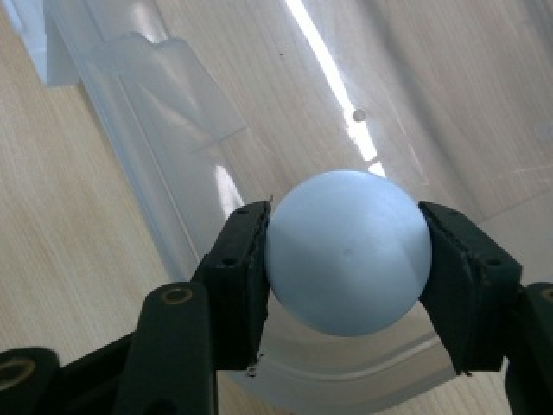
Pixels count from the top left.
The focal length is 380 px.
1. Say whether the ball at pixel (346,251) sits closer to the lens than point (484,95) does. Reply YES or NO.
YES
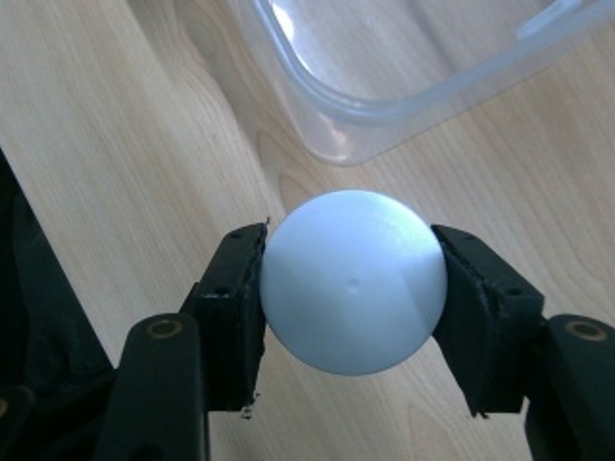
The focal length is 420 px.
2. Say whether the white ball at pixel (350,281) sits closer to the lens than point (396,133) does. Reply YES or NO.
YES
